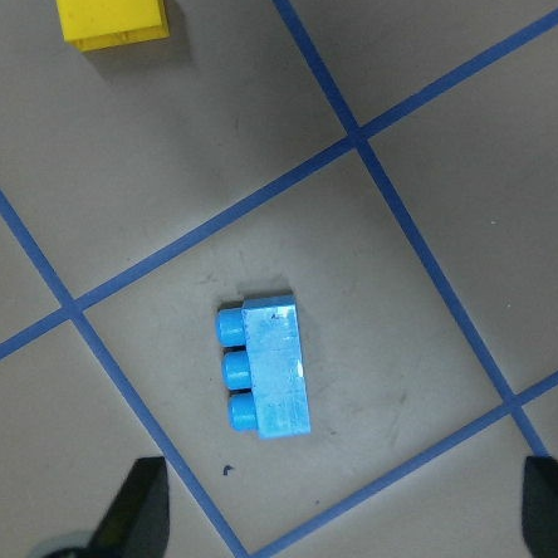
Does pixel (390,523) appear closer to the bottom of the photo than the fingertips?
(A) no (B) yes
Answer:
B
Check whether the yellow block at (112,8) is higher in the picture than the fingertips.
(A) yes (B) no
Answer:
A
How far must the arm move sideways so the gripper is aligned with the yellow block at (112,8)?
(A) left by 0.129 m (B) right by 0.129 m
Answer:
A
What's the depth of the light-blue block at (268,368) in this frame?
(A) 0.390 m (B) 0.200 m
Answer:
A
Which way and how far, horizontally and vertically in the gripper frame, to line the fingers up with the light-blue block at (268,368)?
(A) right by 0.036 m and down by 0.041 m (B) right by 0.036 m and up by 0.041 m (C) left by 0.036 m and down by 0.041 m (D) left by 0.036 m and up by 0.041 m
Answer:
C
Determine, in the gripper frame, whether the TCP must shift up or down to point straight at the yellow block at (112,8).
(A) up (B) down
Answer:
A
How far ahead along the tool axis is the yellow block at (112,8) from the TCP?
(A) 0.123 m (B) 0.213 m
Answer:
B
